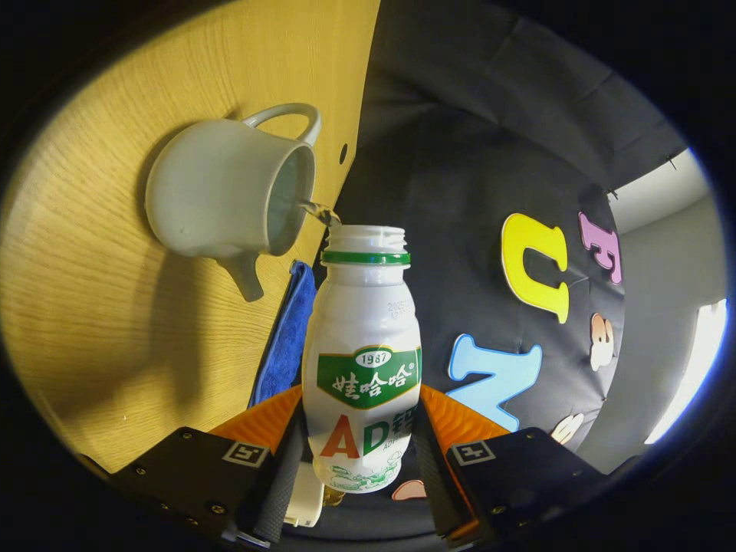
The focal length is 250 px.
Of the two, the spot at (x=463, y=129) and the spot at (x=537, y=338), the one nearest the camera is the spot at (x=537, y=338).
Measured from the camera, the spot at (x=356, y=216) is 56.0 centimetres away.
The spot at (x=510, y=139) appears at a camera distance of 63.4 centimetres.
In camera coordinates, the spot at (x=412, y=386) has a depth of 9.4 centimetres.
